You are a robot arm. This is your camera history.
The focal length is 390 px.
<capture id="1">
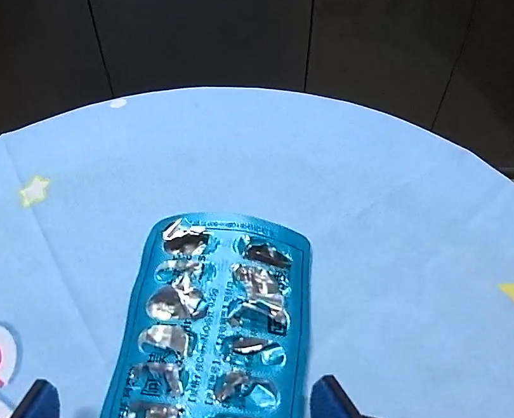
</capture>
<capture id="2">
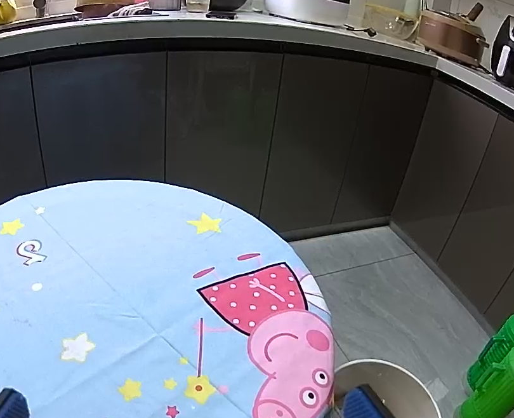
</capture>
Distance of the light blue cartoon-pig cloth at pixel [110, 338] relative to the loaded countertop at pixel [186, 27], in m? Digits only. 0.808
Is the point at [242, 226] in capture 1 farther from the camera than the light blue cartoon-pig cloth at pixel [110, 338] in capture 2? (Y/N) N
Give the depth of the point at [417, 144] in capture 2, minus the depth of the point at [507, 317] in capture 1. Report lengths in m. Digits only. 1.370
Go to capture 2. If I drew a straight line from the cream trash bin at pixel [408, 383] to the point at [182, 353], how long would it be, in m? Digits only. 0.345
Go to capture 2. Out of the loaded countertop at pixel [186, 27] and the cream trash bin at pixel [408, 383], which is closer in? cream trash bin
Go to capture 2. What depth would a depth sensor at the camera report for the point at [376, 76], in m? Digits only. 1.259
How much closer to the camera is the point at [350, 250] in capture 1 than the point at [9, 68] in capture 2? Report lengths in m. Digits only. 0.586
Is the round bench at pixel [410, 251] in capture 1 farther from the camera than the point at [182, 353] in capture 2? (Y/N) N
